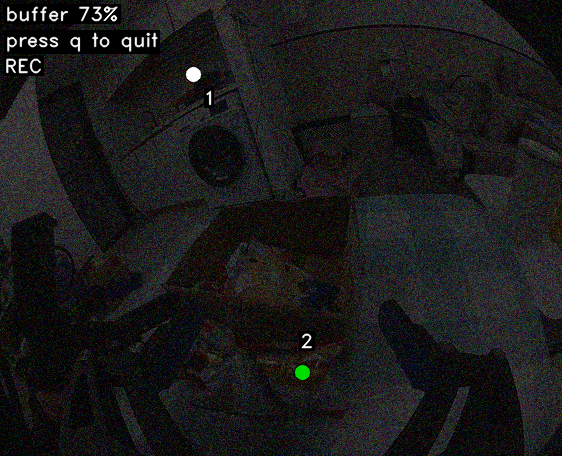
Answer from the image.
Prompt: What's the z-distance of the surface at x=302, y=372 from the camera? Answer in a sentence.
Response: The camera is 15.4 cm from the surface at x=302, y=372.

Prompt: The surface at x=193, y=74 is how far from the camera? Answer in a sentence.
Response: I'd estimate 153.5 cm.

